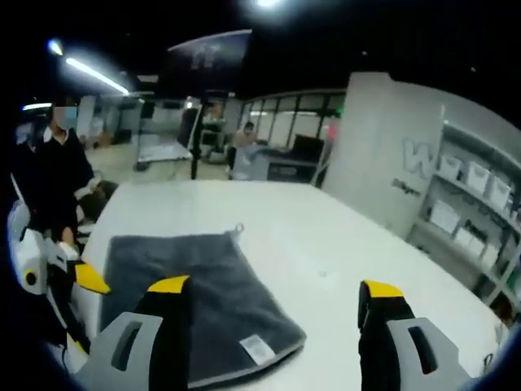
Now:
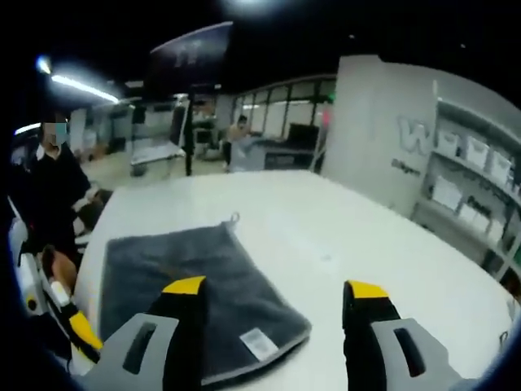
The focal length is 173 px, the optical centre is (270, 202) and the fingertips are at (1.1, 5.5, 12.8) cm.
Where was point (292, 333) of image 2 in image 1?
[288, 342]
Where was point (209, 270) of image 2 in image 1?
[214, 278]
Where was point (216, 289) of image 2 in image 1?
[220, 297]
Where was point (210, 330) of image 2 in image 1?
[204, 332]
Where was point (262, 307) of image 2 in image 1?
[262, 316]
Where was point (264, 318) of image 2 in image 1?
[263, 327]
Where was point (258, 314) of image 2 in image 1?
[258, 323]
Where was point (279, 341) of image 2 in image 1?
[276, 348]
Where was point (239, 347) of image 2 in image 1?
[239, 351]
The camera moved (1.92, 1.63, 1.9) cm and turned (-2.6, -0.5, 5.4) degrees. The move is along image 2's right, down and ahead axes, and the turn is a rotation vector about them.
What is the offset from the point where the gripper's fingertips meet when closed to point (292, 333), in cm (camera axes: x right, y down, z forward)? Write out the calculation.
Match in image 1: (288, 342)
Lens distortion: too large to triangulate
Depth ≈ 19.0 cm
Right of the camera ≈ 3.1 cm
Down from the camera ≈ 18.4 cm
From the fingertips = (right, down, depth) - fingertips = (3.1, 18.4, 19.0) - (1.1, 5.5, 12.8) = (2.0, 12.9, 6.2) cm
Is that point where the fingertips would close? no
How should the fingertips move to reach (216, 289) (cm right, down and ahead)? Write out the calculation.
Match in image 1: (220, 297)
Lens distortion: too large to triangulate
Depth ≈ 24.9 cm
Right of the camera ≈ -8.7 cm
Down from the camera ≈ 14.3 cm
From the fingertips = (right, down, depth) - fingertips = (-8.7, 14.3, 24.9) - (1.1, 5.5, 12.8) = (-9.8, 8.8, 12.1) cm
Is that point where the fingertips would close? no
